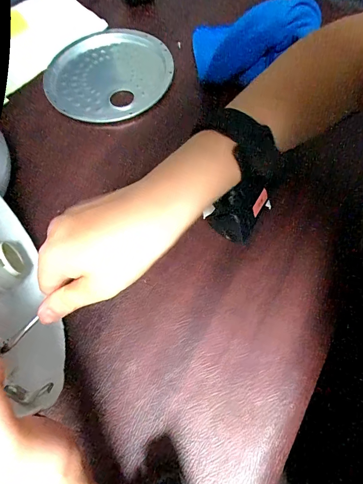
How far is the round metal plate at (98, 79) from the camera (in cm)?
44.5
